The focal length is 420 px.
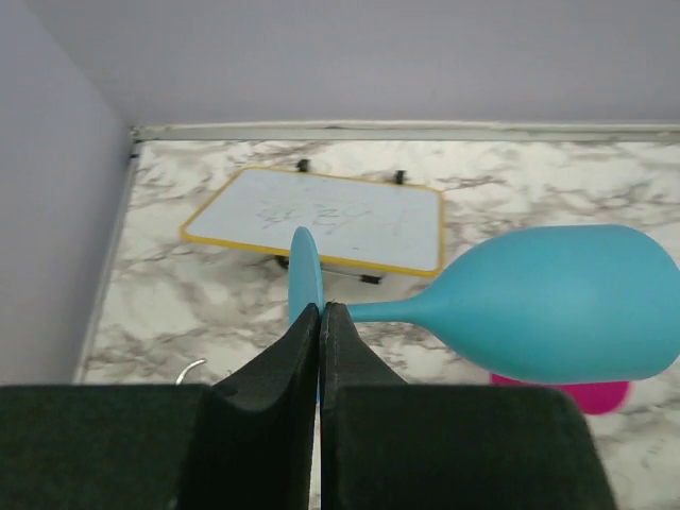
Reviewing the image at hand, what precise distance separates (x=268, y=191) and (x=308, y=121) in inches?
7.30

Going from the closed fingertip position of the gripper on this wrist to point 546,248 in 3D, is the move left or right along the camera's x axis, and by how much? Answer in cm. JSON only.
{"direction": "right", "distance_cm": 9.7}

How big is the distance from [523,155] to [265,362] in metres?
0.653

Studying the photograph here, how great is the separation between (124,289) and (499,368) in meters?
0.564

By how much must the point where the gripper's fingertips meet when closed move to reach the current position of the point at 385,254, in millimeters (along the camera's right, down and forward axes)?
(52, -25, 302)

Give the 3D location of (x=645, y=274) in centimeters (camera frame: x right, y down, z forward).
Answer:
(12.9, 0.6, 17.7)

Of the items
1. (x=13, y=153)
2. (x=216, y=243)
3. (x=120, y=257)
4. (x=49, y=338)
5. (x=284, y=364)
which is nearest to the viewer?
(x=284, y=364)

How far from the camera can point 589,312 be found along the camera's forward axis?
0.169m

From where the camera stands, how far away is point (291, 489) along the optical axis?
6.6 cm

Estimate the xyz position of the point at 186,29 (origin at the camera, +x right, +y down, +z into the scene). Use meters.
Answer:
(-0.205, -0.301, 0.537)

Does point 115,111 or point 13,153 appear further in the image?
point 115,111

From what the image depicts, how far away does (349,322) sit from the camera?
12.1 cm

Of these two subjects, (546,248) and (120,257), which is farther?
(120,257)

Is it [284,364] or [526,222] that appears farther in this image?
[526,222]

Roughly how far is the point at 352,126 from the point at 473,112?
0.634 feet

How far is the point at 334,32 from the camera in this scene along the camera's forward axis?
1.747 ft

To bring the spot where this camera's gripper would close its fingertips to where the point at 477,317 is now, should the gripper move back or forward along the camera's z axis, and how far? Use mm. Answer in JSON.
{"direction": "forward", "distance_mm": 27}

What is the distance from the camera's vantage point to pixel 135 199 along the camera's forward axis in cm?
65.0

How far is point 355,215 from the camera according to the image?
524mm

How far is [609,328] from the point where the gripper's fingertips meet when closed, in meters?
0.119

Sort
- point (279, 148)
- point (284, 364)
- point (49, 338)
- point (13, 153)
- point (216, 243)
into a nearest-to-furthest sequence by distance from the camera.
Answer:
1. point (284, 364)
2. point (216, 243)
3. point (13, 153)
4. point (49, 338)
5. point (279, 148)

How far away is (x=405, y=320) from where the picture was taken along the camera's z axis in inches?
7.25

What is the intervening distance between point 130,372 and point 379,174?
451 mm

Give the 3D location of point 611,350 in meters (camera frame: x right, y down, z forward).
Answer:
(0.112, 0.037, 0.172)

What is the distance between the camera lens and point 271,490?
0.057 metres

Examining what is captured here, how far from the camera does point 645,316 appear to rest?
0.565 ft

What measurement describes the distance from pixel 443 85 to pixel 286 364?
611mm
